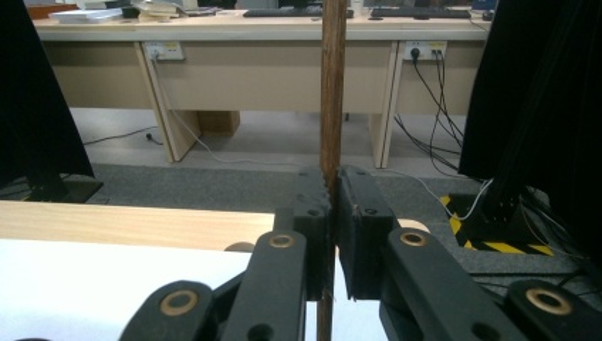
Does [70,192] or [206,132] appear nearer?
[70,192]

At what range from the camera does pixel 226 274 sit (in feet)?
1.14

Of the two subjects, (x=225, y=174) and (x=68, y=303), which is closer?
(x=68, y=303)

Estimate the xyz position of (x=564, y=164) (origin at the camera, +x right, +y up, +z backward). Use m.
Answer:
(0.935, 0.028, -1.082)

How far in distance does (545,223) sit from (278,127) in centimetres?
159.7

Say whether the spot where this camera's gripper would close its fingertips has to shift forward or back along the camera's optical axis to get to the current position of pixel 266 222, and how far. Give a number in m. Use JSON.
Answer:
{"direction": "forward", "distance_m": 0.332}

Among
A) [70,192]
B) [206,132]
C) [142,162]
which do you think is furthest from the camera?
[206,132]

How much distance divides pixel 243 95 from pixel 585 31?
130.4 centimetres

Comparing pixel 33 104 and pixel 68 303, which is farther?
pixel 33 104

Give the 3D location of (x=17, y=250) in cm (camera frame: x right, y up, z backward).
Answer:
(-35.6, -9.9, -38.5)

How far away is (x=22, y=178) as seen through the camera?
155.5cm

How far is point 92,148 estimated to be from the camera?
6.574 feet

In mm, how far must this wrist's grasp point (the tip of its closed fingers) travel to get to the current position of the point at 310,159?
1717

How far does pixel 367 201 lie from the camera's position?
83 millimetres

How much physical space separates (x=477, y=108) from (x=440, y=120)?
106.0 centimetres

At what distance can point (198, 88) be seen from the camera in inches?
61.80

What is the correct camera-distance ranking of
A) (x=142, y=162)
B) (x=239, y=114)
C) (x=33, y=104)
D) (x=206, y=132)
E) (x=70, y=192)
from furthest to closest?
1. (x=239, y=114)
2. (x=206, y=132)
3. (x=142, y=162)
4. (x=70, y=192)
5. (x=33, y=104)

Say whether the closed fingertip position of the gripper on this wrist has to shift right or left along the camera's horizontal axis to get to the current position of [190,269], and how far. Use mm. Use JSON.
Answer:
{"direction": "left", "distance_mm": 135}

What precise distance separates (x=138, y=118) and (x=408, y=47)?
6.651 ft

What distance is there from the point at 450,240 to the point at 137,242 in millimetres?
1199

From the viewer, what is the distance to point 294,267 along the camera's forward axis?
2.45 inches

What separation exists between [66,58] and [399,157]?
1.86m

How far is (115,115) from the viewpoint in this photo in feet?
8.03

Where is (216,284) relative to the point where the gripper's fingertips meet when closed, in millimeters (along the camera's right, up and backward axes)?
(-101, -115, -223)

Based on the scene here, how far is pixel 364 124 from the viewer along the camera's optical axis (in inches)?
87.07

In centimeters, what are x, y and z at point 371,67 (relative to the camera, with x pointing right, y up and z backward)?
(32.9, 48.6, -143.1)

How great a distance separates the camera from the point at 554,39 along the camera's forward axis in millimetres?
946
